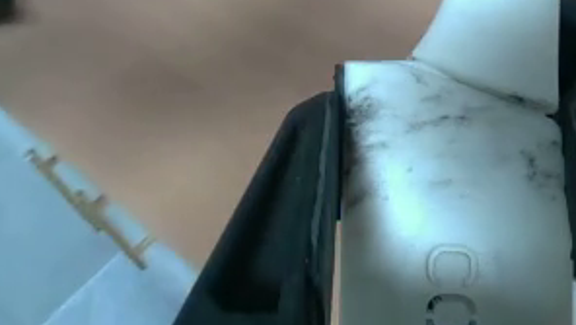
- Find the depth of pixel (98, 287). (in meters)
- It's roughly 1.51 meters from the lens.
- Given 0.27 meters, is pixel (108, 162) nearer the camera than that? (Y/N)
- N
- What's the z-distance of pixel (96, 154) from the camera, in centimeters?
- Maybe 57 centimeters.
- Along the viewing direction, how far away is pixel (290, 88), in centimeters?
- Estimated at 58 centimeters.
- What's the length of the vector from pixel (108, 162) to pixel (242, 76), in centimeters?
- I get 14 centimeters.
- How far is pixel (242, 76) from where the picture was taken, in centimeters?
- About 60 centimeters.
